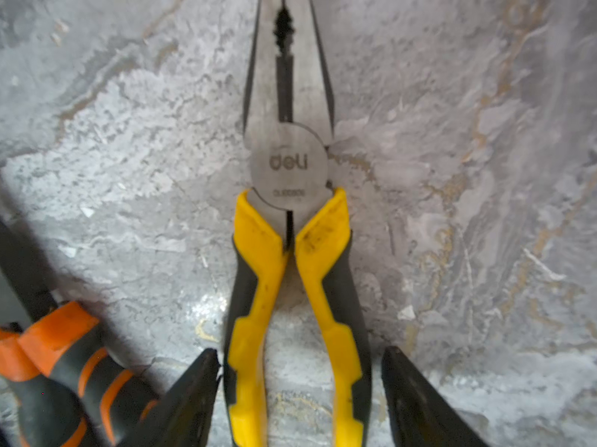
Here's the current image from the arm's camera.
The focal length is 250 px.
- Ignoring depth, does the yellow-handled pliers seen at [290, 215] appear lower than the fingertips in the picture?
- no
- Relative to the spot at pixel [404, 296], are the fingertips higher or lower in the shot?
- lower
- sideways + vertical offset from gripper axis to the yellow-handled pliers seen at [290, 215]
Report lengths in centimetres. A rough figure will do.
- 0 cm to the left / 6 cm up
